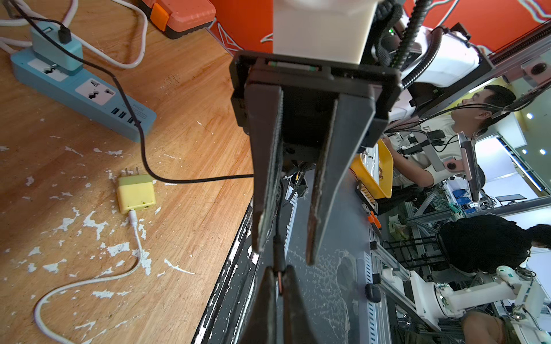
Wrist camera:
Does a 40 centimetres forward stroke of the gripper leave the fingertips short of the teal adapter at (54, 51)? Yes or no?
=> no
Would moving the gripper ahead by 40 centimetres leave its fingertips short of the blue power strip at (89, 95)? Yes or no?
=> no
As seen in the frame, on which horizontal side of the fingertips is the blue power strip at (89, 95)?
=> left
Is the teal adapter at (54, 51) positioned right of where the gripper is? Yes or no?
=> no
